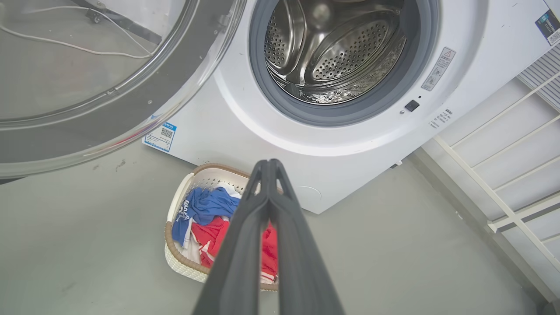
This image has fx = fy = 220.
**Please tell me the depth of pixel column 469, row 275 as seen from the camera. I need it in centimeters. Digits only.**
106.2

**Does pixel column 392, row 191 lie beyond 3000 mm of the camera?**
no

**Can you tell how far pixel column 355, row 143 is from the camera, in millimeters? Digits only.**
547

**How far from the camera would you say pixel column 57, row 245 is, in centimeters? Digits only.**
39.6

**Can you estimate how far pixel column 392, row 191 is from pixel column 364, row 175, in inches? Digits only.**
29.0

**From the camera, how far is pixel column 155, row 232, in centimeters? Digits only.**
49.6

